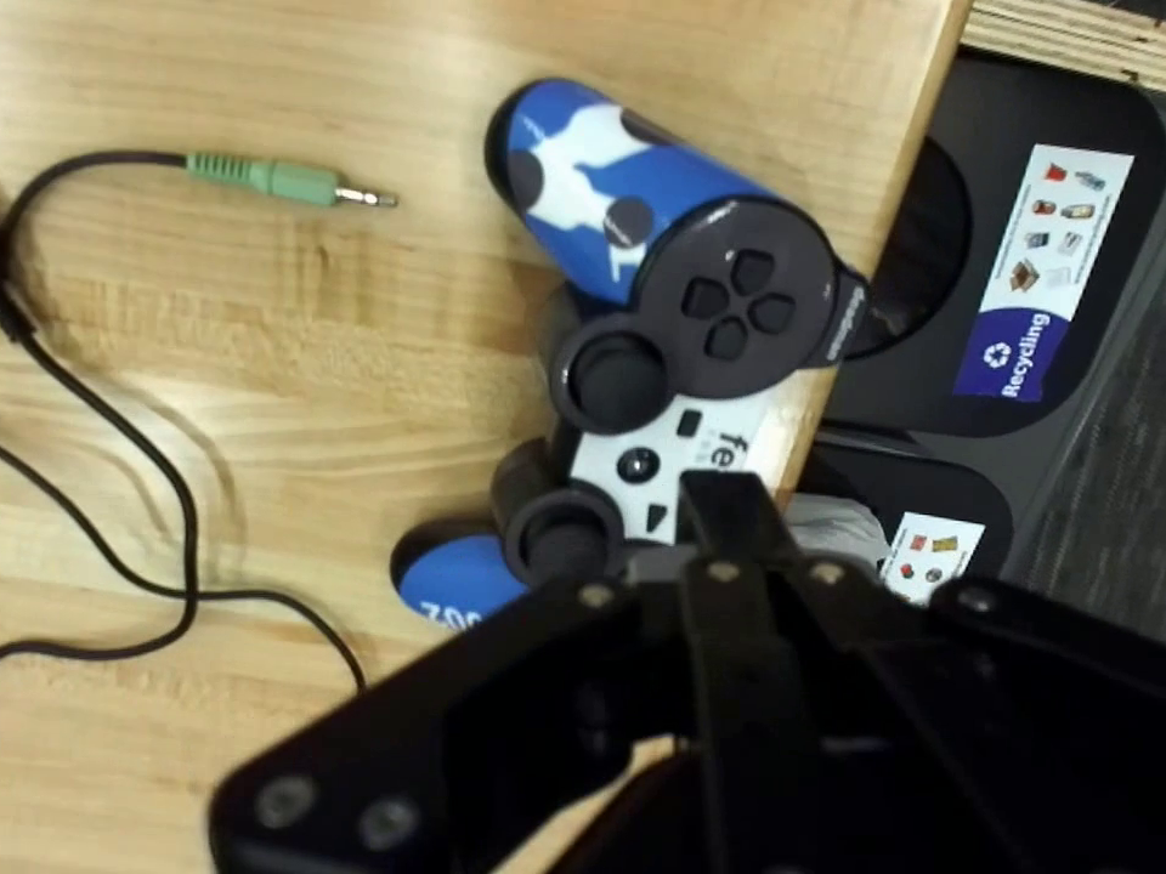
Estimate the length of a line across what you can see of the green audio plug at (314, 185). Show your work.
True span ≈ 5.2 cm
Opposite edges: (182, 161), (396, 200)
Span in pixels = √((396 - 182)² + (200 - 161)²) = 218 px
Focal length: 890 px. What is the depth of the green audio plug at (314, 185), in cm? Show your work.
Distance = focal length · true span / span in pixels = 890 · 5.2 / 218 = 21.2 cm
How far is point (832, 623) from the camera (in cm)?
11.5
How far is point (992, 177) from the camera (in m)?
0.68
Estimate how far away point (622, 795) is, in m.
0.09
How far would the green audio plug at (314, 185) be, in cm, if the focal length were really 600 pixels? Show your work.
Distance = focal length · true span / span in pixels = 600 · 5.2 / 218 = 14.3 cm
